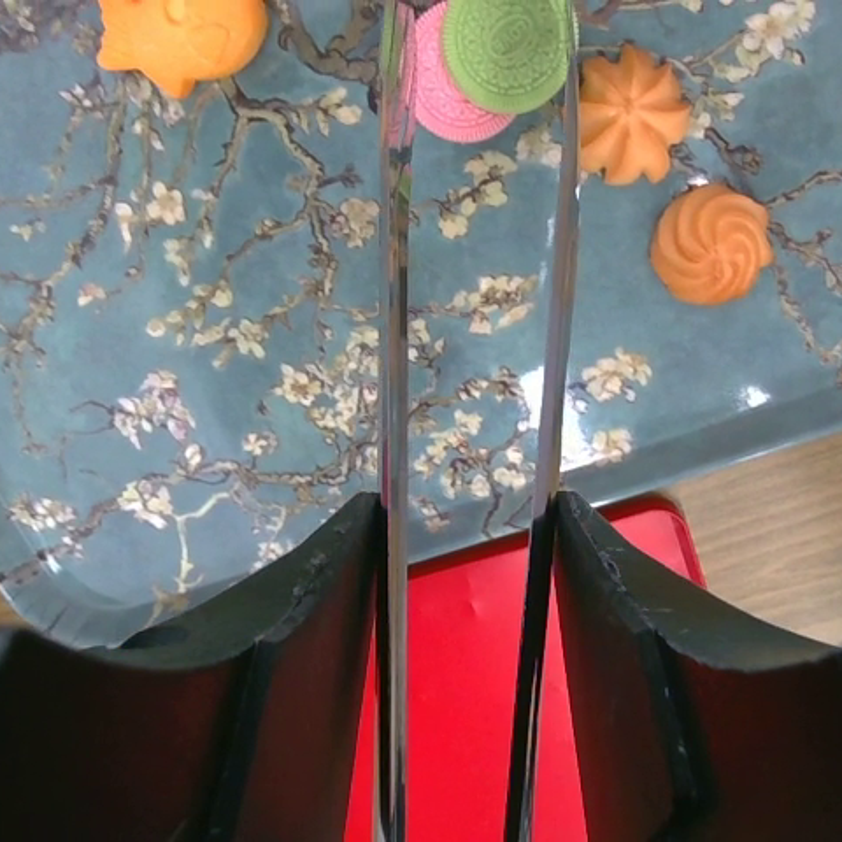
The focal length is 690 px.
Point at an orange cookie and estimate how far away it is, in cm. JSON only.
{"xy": [634, 109], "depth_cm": 22.4}
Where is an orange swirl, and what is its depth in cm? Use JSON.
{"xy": [711, 249], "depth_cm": 23.5}
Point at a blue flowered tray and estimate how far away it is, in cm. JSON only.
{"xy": [142, 271], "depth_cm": 26.9}
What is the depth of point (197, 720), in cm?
5.3
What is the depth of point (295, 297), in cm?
26.6
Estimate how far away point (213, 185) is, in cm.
25.5
